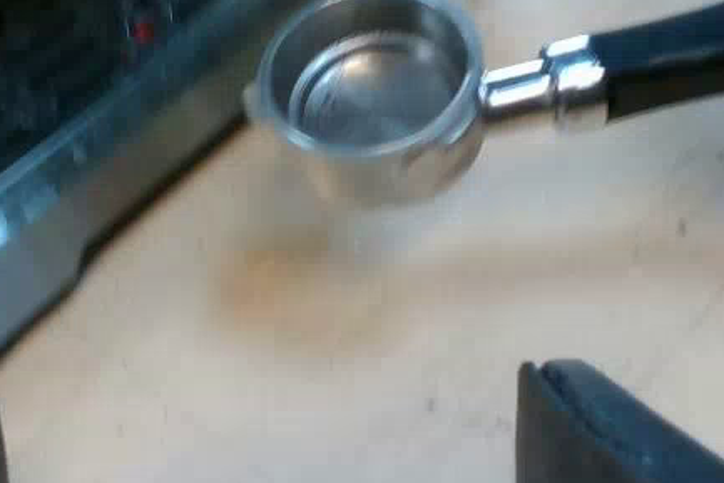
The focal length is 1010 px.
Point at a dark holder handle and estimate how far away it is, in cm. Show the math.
Position in the image: (691, 55)
Edge pixels: (671, 18), (692, 98)
Apparent span = √((692 - 671)² + (98 - 18)²) = 83 px
Real span ≈ 2.3 cm
Distance = focal length × real span / apparent span = 1010 × 2.3 / 83 = 28.0 cm
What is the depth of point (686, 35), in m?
0.28
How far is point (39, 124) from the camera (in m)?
0.36
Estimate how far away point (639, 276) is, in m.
0.37
